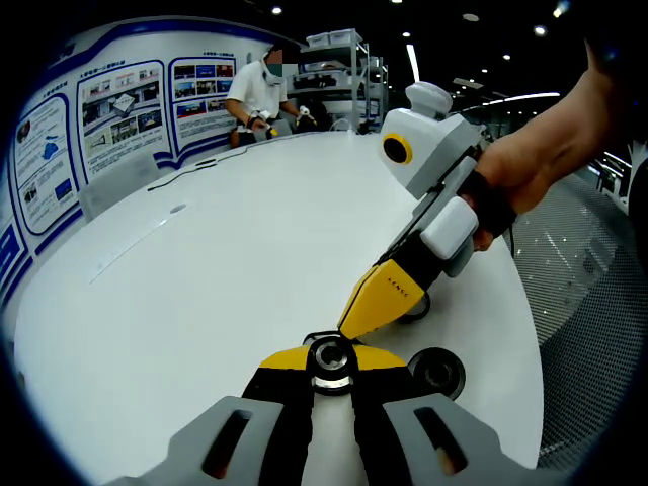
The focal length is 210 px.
Looking through the camera, the wheel at pixel (330,355) is about 12 centimeters away.
Of the two, the surface at (502,337) and the surface at (355,120), the one nearest the camera is the surface at (502,337).
In this image, the depth of the surface at (210,132) is roughly 191 centimeters.
The surface at (308,227) is at a depth of 29 centimeters.
The 3D distance between the surface at (502,337) and the wheel at pixel (330,355) comes to 15 centimeters.
